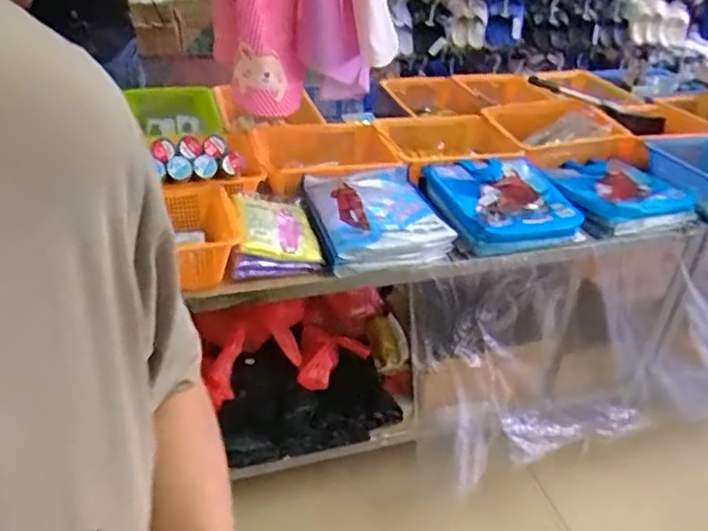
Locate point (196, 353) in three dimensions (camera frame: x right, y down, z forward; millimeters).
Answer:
(-122, 68, 470)

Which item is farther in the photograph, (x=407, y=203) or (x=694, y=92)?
(x=694, y=92)

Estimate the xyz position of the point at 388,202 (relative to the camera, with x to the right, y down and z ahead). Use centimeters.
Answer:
(8.6, -15.6, 148.6)

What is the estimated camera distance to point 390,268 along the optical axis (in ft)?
4.379

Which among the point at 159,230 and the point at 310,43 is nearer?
the point at 159,230

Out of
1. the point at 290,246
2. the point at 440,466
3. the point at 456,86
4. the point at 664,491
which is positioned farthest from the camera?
the point at 456,86

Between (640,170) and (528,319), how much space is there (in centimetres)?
60.3

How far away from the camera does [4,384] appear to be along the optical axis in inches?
9.03

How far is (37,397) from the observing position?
24.4cm

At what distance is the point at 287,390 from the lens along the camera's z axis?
5.497 feet

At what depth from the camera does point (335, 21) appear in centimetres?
142.4

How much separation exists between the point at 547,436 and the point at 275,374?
2.621ft

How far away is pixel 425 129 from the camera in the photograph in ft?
6.209

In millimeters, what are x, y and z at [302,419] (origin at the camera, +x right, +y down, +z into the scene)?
(-142, 422, 1655)

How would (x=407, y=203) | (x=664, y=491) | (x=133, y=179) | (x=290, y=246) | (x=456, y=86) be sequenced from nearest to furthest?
(x=133, y=179) < (x=290, y=246) < (x=407, y=203) < (x=664, y=491) < (x=456, y=86)

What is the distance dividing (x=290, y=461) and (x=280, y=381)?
0.215 metres

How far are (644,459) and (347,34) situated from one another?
1.577 metres

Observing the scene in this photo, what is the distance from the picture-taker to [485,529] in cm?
160.7

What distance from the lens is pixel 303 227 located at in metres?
1.430

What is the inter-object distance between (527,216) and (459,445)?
0.646m

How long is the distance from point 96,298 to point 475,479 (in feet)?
5.092

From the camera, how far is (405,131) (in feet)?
6.384
